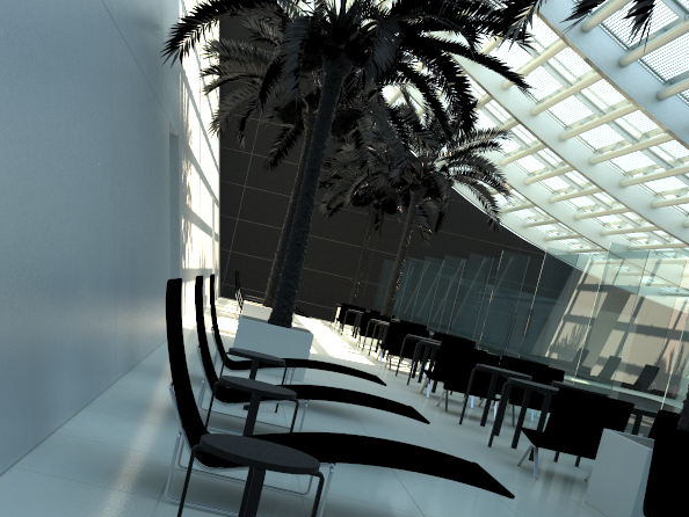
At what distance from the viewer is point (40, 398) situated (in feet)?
19.3

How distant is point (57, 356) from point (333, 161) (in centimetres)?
2174

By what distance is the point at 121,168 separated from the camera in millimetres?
9790

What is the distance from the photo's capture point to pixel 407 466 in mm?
5349

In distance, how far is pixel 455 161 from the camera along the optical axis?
2746cm

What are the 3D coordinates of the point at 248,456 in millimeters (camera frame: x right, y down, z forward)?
(-410, 850, 4280)

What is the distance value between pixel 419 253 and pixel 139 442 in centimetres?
3249

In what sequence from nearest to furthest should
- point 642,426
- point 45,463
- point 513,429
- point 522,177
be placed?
point 45,463, point 642,426, point 513,429, point 522,177

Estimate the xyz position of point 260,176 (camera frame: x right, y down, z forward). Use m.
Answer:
(-3.17, -3.01, 38.31)

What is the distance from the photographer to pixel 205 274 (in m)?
27.0

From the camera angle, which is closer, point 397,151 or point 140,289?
point 140,289

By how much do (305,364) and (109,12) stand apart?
401 cm

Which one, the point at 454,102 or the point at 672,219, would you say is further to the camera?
the point at 672,219

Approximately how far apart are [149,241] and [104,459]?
264 inches

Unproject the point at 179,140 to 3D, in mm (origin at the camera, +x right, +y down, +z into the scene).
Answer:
(-2836, -1995, 17504)

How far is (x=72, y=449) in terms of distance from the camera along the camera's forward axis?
5909 millimetres

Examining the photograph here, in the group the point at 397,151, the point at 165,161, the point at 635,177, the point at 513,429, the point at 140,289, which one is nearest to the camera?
the point at 140,289

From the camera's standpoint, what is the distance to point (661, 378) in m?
12.1

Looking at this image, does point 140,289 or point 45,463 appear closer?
point 45,463

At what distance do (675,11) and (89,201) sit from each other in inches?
486

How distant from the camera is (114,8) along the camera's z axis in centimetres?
946

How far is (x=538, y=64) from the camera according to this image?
23.2 meters

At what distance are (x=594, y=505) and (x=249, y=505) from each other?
501cm
